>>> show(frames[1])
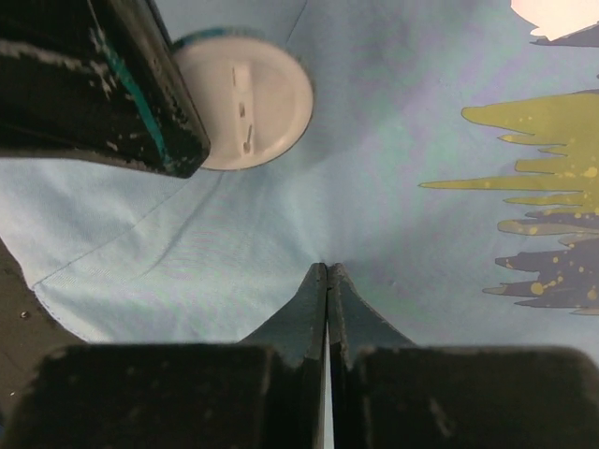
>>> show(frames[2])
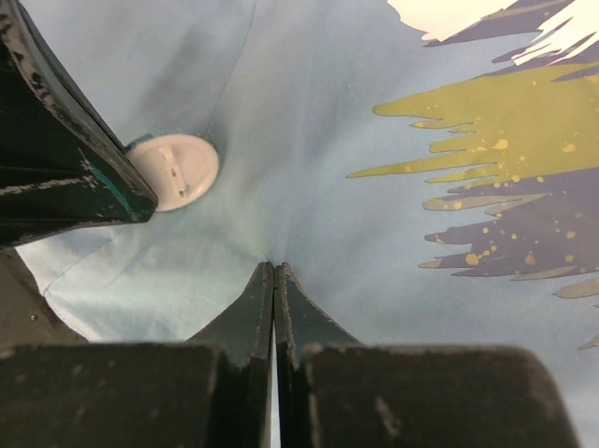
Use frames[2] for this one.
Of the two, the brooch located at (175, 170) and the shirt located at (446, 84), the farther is the shirt.
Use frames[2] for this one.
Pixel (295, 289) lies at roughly 11.4 centimeters from the camera.
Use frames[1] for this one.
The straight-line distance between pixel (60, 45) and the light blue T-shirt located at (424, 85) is 11.8 centimeters.
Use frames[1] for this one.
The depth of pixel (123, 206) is 15.6 centimeters.
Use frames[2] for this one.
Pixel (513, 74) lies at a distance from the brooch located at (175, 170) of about 14.7 centimeters.
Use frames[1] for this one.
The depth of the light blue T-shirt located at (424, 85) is 14.8 centimeters.
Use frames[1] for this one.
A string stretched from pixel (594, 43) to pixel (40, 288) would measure 23.2 centimeters.
